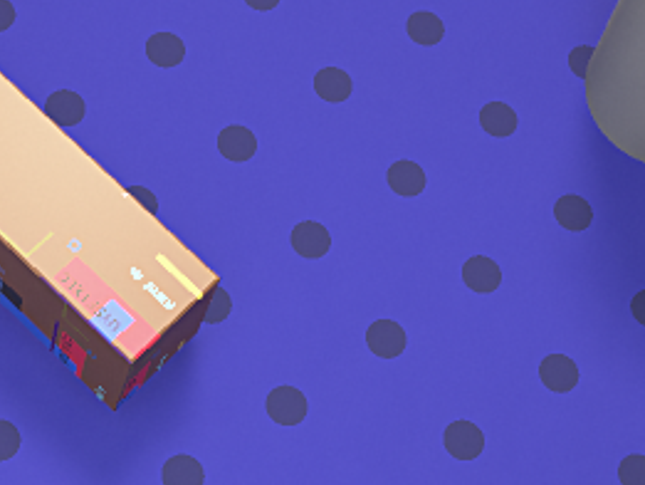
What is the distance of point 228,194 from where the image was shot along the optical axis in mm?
544

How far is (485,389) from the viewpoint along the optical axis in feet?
1.761

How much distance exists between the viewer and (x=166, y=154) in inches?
21.44

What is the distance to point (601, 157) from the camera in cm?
57.7

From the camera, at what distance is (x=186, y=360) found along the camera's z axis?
20.47 inches

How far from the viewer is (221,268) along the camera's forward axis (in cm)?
53.4

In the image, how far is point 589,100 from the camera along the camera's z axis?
58.1cm

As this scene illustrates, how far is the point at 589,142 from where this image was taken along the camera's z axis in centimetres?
57.8

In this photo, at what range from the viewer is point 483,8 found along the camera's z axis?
23.19 inches
